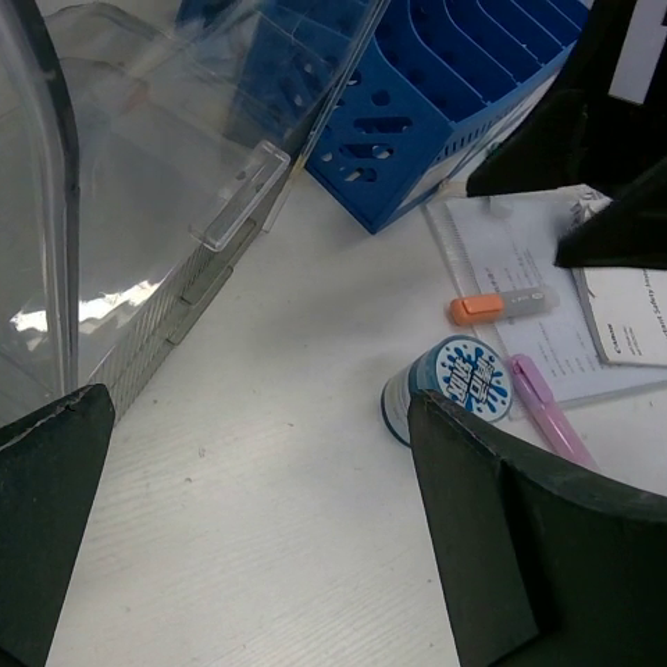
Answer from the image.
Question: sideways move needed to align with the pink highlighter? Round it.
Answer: Maybe 21 cm right.

